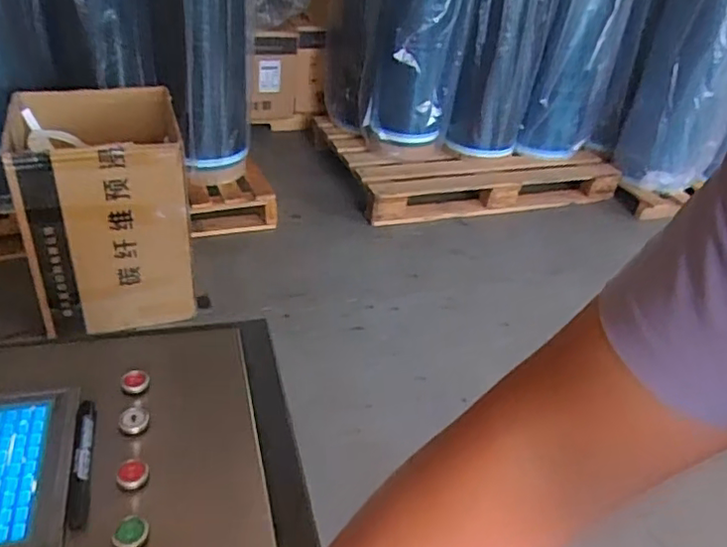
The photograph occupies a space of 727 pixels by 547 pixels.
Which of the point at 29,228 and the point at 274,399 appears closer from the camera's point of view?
the point at 274,399

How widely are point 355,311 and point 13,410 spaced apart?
1442 mm

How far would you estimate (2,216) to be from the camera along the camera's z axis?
2.161 meters

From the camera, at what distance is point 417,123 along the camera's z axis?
2.851 metres

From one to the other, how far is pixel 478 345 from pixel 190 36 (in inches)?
63.34

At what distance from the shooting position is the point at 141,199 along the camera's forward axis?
5.455 ft

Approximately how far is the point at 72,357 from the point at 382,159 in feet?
7.550

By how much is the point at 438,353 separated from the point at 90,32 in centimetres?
164.8

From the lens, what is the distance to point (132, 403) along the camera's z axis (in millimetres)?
635

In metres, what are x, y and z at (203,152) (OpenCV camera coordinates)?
(-0.635, -0.481, 2.368)

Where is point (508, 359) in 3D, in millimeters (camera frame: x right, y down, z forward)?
(482, 288, 2055)

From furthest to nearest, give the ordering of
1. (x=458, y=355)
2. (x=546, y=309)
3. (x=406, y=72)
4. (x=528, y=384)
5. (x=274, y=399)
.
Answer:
(x=406, y=72), (x=546, y=309), (x=458, y=355), (x=274, y=399), (x=528, y=384)

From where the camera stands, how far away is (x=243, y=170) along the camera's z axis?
2.567 meters

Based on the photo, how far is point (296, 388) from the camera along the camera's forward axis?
1.729 metres

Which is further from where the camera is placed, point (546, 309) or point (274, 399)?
point (546, 309)

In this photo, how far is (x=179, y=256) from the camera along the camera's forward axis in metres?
1.823

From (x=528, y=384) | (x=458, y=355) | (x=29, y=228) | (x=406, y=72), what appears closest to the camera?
(x=528, y=384)

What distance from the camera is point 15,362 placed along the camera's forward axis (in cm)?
65.0

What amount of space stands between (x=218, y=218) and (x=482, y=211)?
124.5 centimetres

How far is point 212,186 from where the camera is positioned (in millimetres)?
2516

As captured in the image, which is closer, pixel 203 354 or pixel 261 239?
pixel 203 354

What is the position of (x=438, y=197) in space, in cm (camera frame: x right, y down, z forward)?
(34.0, -34.8, 276.0)

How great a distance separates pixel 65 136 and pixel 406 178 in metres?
1.421
